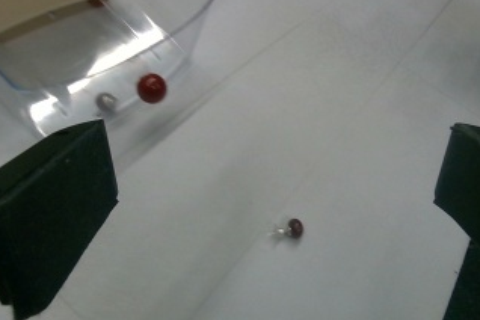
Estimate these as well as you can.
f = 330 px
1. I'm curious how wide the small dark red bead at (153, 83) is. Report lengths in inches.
0.6
